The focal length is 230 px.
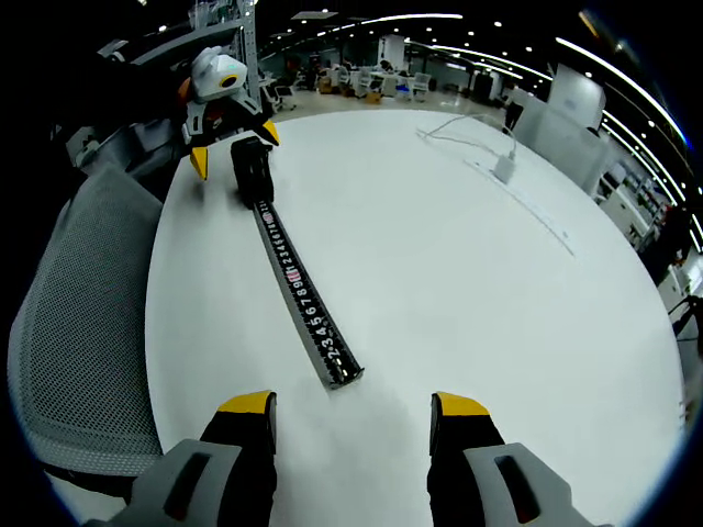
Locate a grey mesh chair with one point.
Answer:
(84, 329)

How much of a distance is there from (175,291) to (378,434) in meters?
0.230

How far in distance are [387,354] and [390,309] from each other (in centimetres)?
3.8

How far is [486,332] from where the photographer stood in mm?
172

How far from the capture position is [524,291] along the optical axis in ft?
0.639

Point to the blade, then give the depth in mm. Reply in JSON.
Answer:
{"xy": [301, 296], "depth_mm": 184}

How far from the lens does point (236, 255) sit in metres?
0.217

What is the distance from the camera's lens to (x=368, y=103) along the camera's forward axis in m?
2.916

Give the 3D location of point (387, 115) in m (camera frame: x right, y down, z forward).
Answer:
(0.089, -0.448, 0.515)

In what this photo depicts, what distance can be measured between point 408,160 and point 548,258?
258 mm

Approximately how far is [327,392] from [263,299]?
0.096m

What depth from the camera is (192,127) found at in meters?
0.213

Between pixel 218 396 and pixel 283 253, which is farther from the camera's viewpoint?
pixel 283 253

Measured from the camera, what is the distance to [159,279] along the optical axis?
0.197 m

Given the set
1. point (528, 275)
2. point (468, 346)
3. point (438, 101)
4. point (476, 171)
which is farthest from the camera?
point (438, 101)

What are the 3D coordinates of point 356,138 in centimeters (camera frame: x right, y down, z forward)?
(0.4, -27.4, 39.2)

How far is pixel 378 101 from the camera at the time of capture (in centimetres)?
303.0

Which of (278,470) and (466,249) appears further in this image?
(466,249)

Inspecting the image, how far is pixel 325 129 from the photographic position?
1.466 ft
